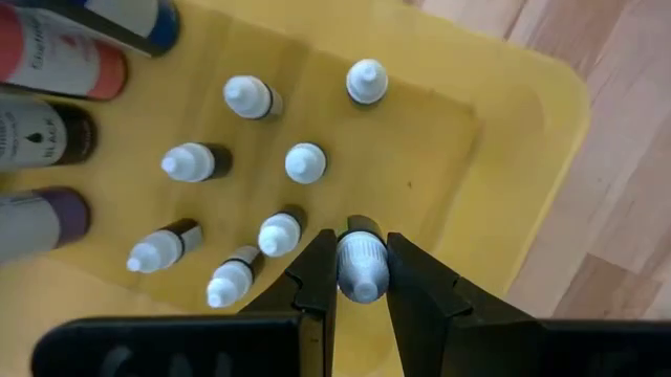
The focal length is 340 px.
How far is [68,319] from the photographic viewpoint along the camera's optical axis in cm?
21.1

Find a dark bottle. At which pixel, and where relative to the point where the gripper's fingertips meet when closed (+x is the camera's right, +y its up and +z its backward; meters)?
(42, 134), offset (-0.143, 0.045, -0.042)

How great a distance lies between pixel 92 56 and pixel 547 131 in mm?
223

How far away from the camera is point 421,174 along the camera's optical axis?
0.591 ft

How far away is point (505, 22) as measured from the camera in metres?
0.168

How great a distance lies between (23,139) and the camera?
0.144m

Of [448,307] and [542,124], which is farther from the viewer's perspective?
[542,124]

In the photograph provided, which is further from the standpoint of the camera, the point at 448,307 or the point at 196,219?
the point at 196,219

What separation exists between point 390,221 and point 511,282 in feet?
0.246

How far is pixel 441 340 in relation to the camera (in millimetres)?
60

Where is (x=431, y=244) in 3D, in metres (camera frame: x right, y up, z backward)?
(0.051, -0.029, -0.185)

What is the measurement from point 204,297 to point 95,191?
0.286 feet

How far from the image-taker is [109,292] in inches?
7.91

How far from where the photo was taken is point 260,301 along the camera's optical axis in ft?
0.212

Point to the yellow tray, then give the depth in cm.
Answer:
(524, 126), 17.4 cm

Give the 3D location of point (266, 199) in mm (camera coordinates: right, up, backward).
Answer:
(-39, -4, -187)

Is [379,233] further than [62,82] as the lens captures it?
No

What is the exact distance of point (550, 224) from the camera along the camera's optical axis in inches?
7.09

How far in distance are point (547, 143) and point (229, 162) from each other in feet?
0.548
